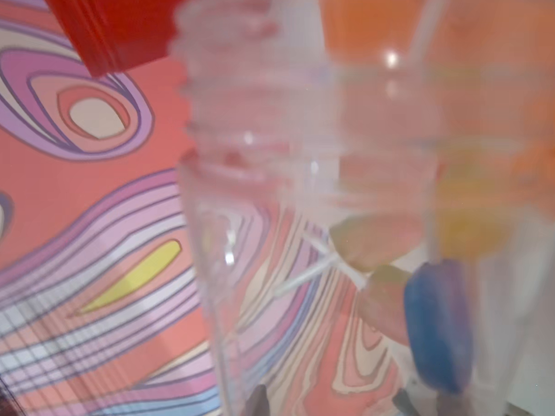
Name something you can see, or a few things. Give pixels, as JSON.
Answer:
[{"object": "jar", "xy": [369, 197]}, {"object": "blue candy", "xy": [439, 330]}]

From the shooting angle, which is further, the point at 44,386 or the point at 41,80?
the point at 41,80

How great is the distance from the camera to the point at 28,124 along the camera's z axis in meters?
0.47

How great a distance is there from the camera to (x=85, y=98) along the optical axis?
48.2cm

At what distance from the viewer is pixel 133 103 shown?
490mm

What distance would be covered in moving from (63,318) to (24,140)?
0.22 metres

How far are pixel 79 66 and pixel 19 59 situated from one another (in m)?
0.06

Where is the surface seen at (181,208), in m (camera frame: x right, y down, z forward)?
(-0.129, 0.002, 0.473)

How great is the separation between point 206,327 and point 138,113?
298mm

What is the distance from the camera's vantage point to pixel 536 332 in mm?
180

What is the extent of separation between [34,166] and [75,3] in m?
0.24

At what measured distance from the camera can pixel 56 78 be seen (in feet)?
1.58

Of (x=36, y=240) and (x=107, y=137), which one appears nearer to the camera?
(x=36, y=240)

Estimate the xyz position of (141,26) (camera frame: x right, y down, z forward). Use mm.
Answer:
(-106, -138, 287)

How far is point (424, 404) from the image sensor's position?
18.5 centimetres

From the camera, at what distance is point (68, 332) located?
0.43m

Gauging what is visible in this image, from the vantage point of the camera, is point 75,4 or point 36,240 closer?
point 75,4

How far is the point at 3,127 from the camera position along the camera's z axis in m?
0.46
